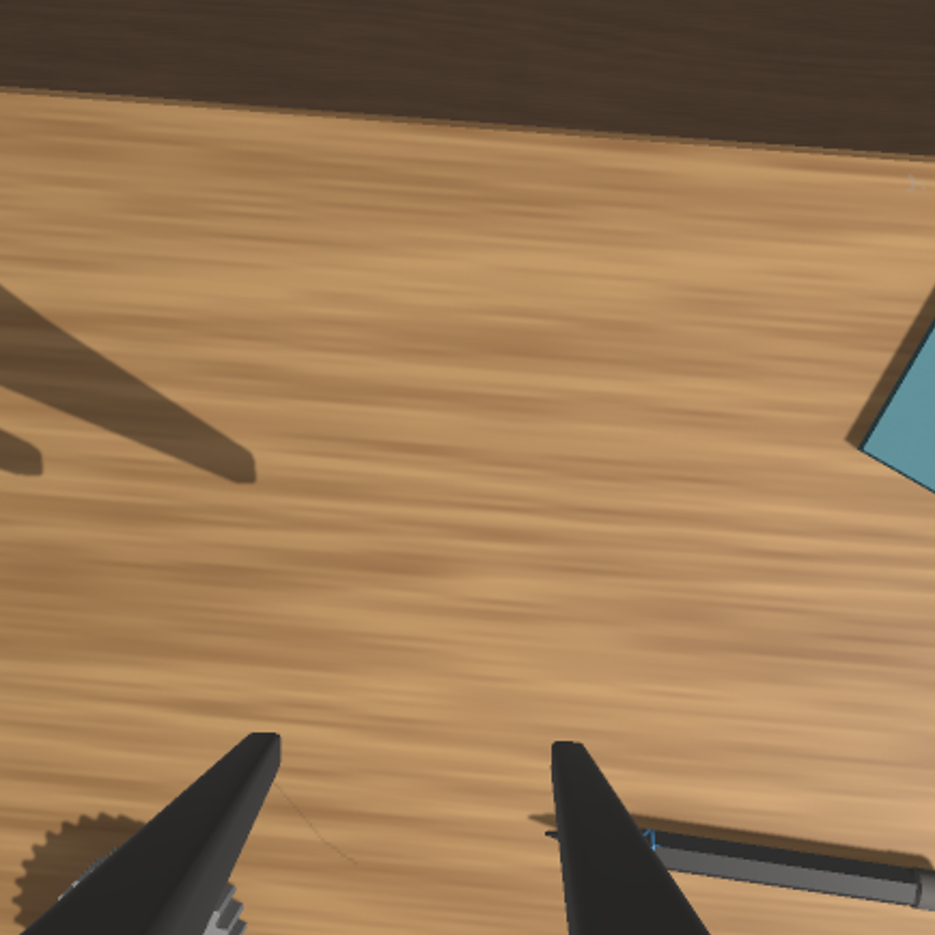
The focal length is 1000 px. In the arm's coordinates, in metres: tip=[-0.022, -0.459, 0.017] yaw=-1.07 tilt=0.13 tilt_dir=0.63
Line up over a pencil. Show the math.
Pencil: at (802, 871)
Where the gripper would land: (448, 650)
Gap right in the image ≈ 0.074 m
Gap up in the image ≈ -0.042 m
Image right, in the arm's axes = (cos(yaw), sin(yaw)) = (cos(-1.07), sin(-1.07)) = (0.480, -0.877)
Image up, in the arm's axes = (-sin(yaw), cos(yaw)) = (0.877, 0.480)
Move = gap right * image right + gap up * image up = 0.074 * (0.480, -0.877) + (-0.042) * (0.877, 0.480) = (-0.001, -0.085) m
Target = tip + move = (-0.022, -0.459) + (-0.001, -0.085) = (-0.023, -0.544) m
Length of the move = sqrt((-0.001)^2 + (-0.085)^2) = 0.085 m
Lined up already (within 0.02 m)? 0.085 >= 0.02, so no
